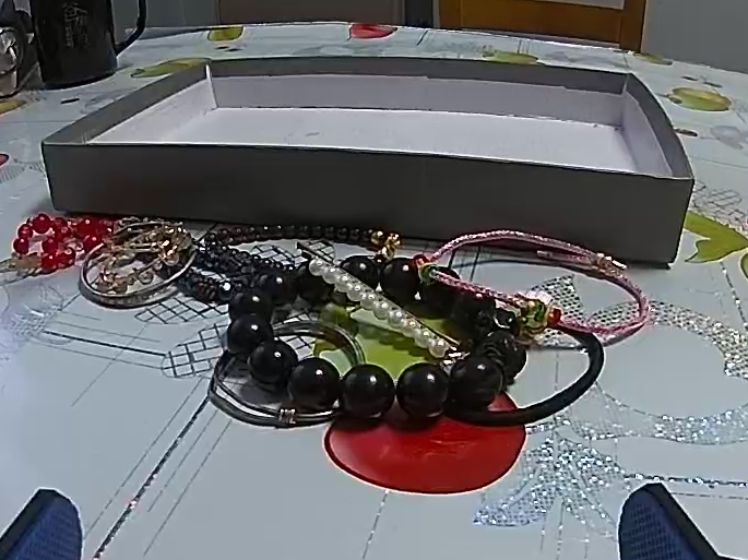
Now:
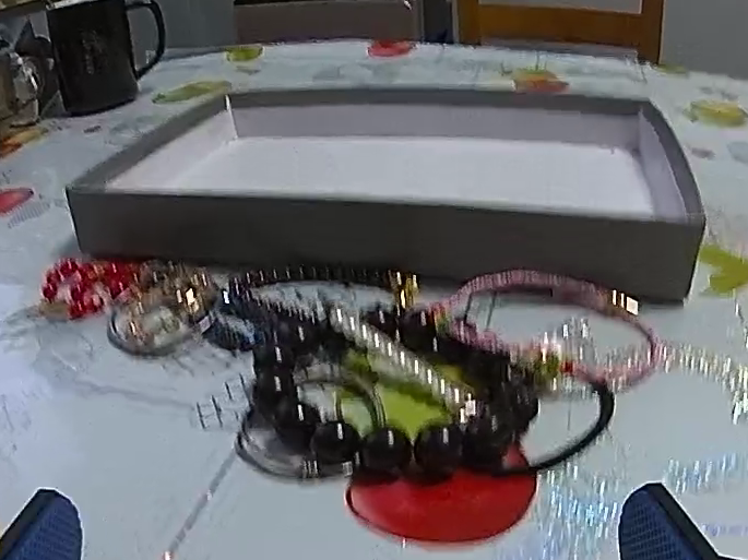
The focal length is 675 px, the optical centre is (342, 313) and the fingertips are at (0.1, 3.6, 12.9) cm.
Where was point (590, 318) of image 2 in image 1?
[575, 276]
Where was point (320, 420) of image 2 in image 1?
[298, 365]
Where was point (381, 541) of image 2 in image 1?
[363, 487]
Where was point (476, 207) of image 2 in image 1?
[459, 159]
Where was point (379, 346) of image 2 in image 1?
[360, 295]
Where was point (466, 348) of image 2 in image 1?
[450, 293]
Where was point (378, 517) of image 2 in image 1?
[359, 463]
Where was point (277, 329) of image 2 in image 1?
[255, 278]
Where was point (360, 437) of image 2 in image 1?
[340, 379]
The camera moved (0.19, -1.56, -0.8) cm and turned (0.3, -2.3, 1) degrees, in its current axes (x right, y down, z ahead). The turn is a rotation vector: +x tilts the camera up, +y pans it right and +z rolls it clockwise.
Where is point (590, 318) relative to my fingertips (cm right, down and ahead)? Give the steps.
Match in image 1: (575, 276)
Lens distortion: small
Without the rotation = (575, 276) rotated by (-0.3, 2.3, -1) degrees = (605, 275)
Disparity in y = 275 - 318 = -43 px
Pixels from centre = 275 - 313 = -38 px
Depth = (focal length * move down - pixels from centre * move ahead) / disparity = (675 * (-1.56) - (-38) * (-0.8)) / (-43) = (-1053 - 30.4) / (-43) = -1083.4 / (-43) = 25.2 cm
Right of the camera ≈ 9.7 cm
Down from the camera ≈ 0.2 cm
Offset = (right, down, depth) - fingertips = (9.7, 0.2, 25.2) - (0.1, 3.6, 12.9) = (9.6, -3.4, 12.3) cm
Between the fingers? no
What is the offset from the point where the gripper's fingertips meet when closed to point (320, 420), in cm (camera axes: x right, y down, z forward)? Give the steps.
Match in image 1: (298, 365)
Lens distortion: small
Without the rotation = (298, 365) rotated by (-0.3, 2.3, -1) degrees = (326, 369)
Disparity in y = 369 - 420 = -51 px
Pixels from centre = 369 - 313 = 56 px
Depth = (focal length * move down - pixels from centre * move ahead) / disparity = (675 * (-1.56) - 56 * (-0.8)) / (-51) = (-1053 - (-44.8)) / (-51) = -1008.2 / (-51) = 19.8 cm
Right of the camera = (x - centre x) * depth / focal length = (320 - 342) * 19.8 / 675 = -0.6 cm
Down from the camera = (y - centre y) * depth / focal length = (420 - 313) * 19.8 / 675 = 3.1 cm
Offset = (right, down, depth) - fingertips = (-0.6, 3.1, 19.8) - (0.1, 3.6, 12.9) = (-0.7, -0.5, 6.9) cm
Between the fingers? no
